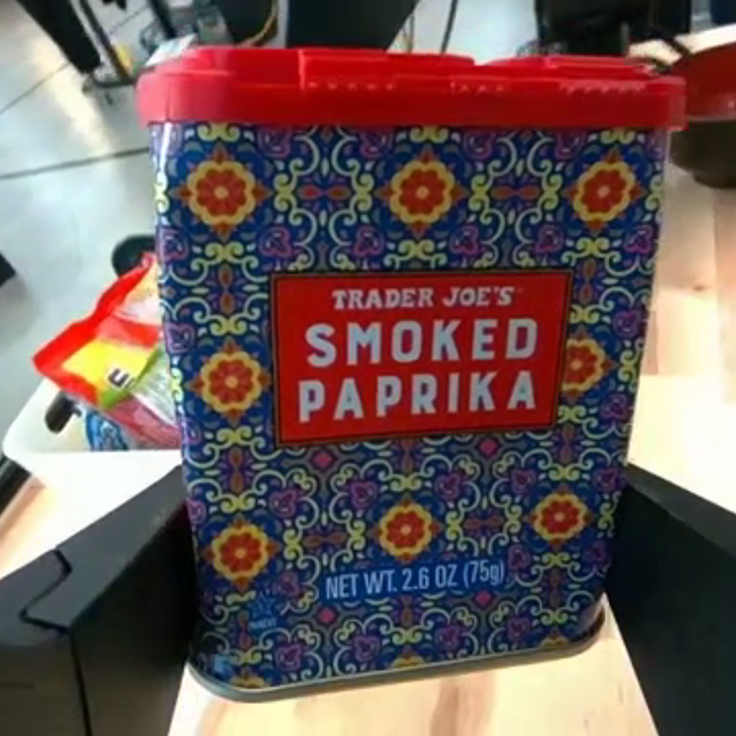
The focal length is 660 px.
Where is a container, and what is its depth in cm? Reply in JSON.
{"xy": [407, 195], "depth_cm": 7.2}
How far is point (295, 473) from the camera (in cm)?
8.0
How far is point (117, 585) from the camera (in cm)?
6.8
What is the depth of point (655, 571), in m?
0.081
